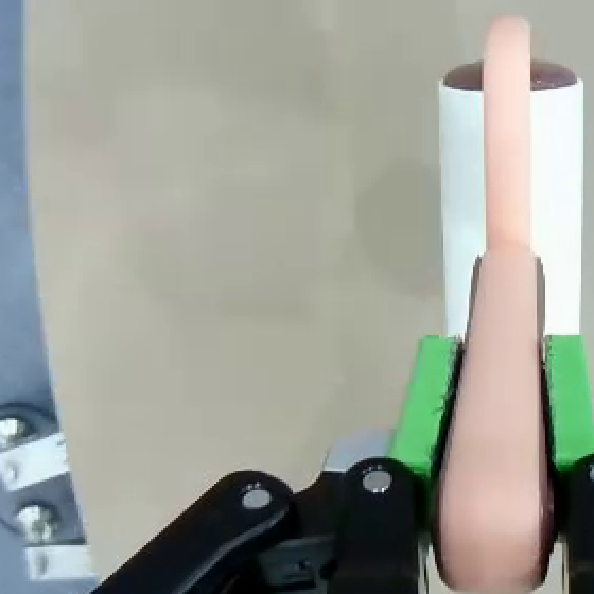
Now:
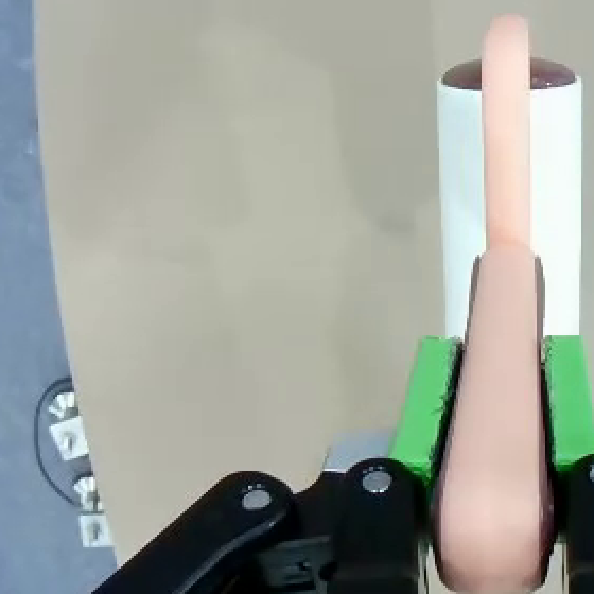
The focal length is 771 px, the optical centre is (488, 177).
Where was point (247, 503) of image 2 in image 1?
on the gripper
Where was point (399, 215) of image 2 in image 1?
[436, 270]
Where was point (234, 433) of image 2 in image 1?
hidden
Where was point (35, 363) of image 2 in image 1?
out of view
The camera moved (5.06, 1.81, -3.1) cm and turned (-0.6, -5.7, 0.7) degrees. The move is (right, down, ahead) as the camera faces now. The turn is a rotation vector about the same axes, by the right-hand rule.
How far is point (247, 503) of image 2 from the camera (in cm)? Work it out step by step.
Same point in image 1: it moves with the camera, so can't triangulate
Depth ≈ 10.3 cm
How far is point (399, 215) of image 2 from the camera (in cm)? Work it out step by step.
Same point in image 1: (436, 270)
Lens distortion: small
With the camera's turn undone = (436, 270) rotated by (0.6, 5.7, -0.7) degrees = (514, 262)
Shift in x = 514 − 399 = 115 px
Pixels from centre = 514 − 488 = 26 px
Depth = (focal length × move right − pixels from centre × move ahead) ÷ shift = (771 × 5.06 − 26 × (-3.1)) ÷ 115 = (3901.26 − (-80.6)) ÷ 115 = 3981.86 ÷ 115 = 34.6 cm
